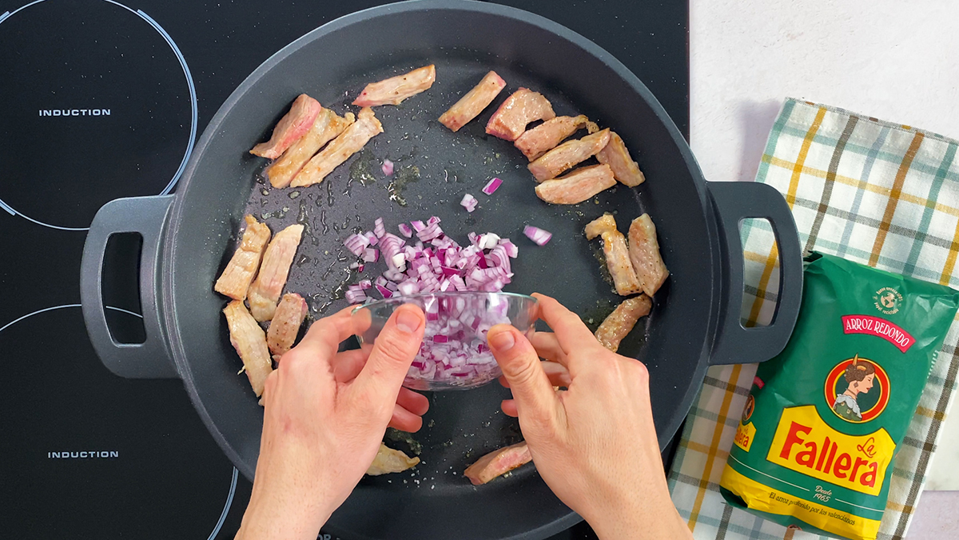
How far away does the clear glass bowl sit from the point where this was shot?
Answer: about 42.7 cm
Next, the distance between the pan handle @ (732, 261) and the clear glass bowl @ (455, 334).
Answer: about 21.1 cm
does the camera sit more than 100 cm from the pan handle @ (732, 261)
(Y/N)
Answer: N
